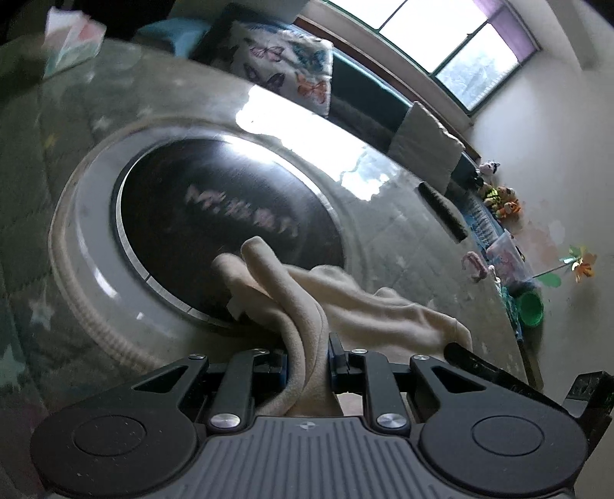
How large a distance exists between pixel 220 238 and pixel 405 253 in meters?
0.259

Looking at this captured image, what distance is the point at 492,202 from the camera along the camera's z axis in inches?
76.98

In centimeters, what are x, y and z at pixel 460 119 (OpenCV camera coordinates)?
(157.3, -156.5, 238.1)

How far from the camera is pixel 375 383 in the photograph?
3.18 inches

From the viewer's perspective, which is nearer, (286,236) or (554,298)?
(286,236)

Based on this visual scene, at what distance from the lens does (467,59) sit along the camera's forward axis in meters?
1.919

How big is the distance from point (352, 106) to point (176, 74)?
1.587 metres

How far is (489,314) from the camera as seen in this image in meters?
0.465

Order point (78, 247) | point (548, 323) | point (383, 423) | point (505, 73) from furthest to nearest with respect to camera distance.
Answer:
point (505, 73) → point (548, 323) → point (78, 247) → point (383, 423)

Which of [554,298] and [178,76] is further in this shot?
[554,298]

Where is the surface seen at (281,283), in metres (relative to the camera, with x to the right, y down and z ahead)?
(-0.015, 0.007, 0.156)

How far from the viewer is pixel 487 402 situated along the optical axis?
2.38 inches

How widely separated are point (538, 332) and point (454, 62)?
252.2 centimetres

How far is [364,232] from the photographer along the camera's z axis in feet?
1.148

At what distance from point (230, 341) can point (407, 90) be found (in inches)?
99.21

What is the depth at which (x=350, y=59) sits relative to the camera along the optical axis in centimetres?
153.7

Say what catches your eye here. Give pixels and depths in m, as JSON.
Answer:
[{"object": "cream garment", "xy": [345, 303], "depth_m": 0.214}, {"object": "round hob", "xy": [226, 227], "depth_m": 0.237}]

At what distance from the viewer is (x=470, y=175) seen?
80.75 inches
